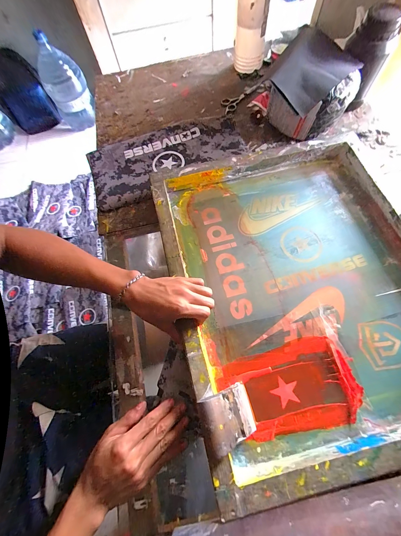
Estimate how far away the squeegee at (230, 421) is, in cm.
30.1
